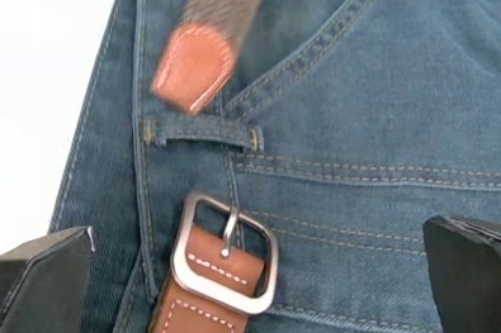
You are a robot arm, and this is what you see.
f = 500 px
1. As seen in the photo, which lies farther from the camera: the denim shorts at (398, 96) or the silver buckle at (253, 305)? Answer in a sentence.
Between the denim shorts at (398, 96) and the silver buckle at (253, 305), the more distant from the lens is the denim shorts.
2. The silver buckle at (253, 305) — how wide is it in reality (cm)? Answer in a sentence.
The width of the silver buckle at (253, 305) is 4.1 centimetres.
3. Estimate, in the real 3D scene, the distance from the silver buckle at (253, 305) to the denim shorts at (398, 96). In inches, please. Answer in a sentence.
The vector from the silver buckle at (253, 305) to the denim shorts at (398, 96) has a length of 5.6 inches.
